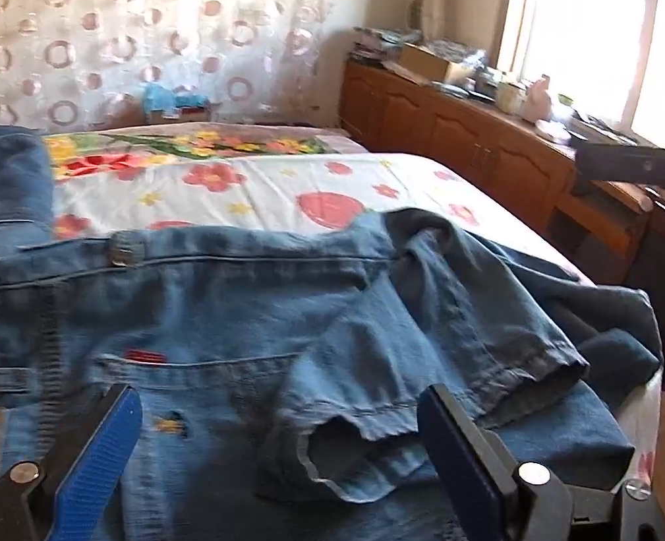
What's the camera's distance to point (247, 190) in cm? Number only.
41.2
what depth is point (415, 141) at
Measure in cm. Number only.
188.6
hey which is further back, point (237, 64) or point (296, 228)
point (237, 64)
